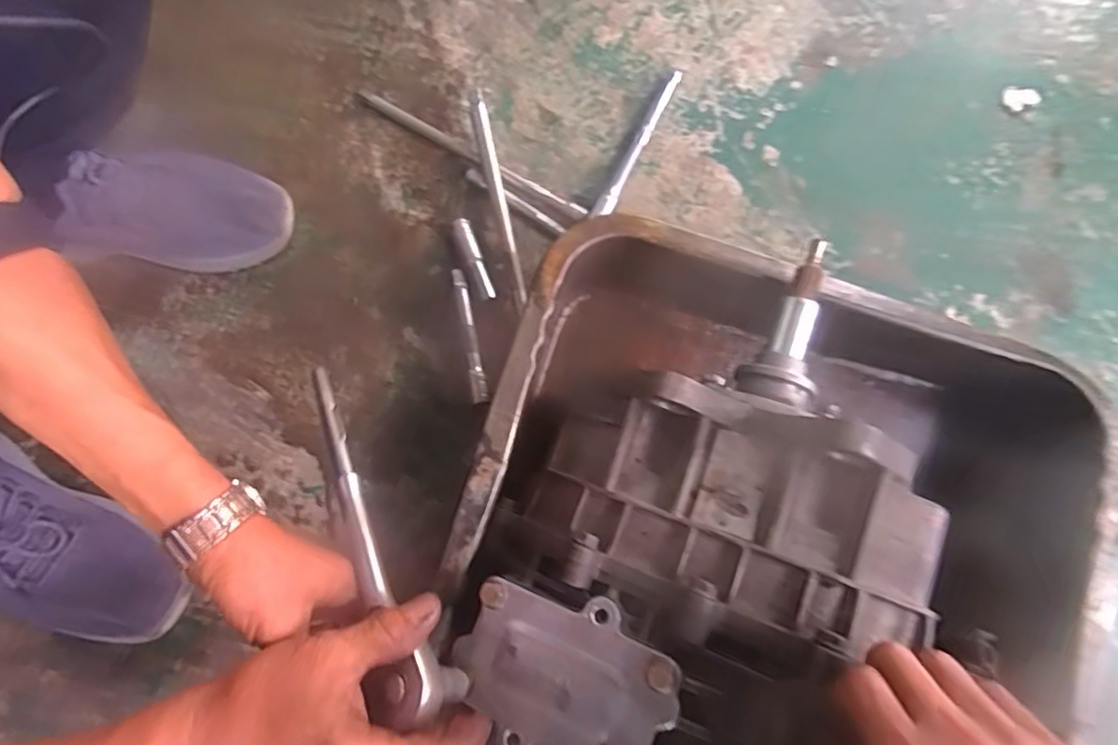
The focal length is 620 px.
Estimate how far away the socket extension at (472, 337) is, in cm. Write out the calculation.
Opposite edges: (457, 269), (481, 403)
True span: about 12.1 cm
Span in pixels = sqrt((481 - 457)^2 + (403 - 269)^2) = 136 px
Distance from the camera = focal length * true span / span in pixels = 620 * 12.1 / 136 = 55.2 cm
